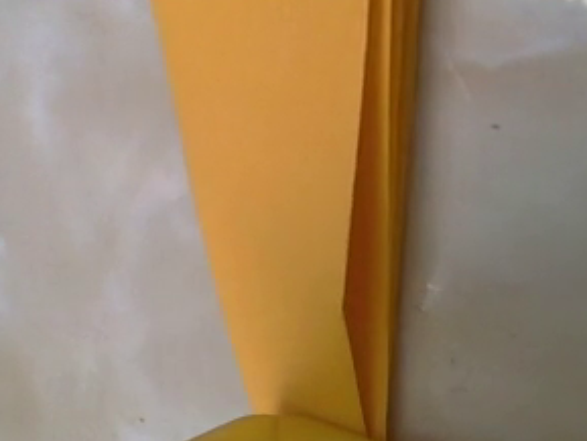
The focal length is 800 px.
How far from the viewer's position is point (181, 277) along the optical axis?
10.5 cm

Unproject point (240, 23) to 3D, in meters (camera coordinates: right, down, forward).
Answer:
(-0.006, -0.021, 0.085)

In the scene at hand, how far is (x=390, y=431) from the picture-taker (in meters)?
0.088

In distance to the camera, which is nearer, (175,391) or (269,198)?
(269,198)

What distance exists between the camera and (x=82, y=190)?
115 mm

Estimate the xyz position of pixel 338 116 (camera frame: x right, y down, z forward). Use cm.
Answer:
(0.4, -1.0, 7.9)

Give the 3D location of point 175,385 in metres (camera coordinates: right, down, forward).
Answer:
(-0.016, 0.022, 0.109)

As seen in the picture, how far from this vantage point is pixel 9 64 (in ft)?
0.398

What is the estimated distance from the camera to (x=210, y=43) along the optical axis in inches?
3.47

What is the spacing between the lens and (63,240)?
12.0 cm

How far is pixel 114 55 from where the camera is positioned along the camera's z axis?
0.105 metres

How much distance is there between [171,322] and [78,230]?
22mm

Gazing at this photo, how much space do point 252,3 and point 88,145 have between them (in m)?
0.040

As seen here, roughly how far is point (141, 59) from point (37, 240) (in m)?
0.038

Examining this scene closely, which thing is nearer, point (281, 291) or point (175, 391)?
point (281, 291)

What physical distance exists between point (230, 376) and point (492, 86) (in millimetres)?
50

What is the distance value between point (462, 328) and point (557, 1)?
0.106 ft

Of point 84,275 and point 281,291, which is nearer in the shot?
point 281,291

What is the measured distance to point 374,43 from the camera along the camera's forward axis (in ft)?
0.246

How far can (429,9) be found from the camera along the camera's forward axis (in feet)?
0.249

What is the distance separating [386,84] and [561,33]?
0.64 inches
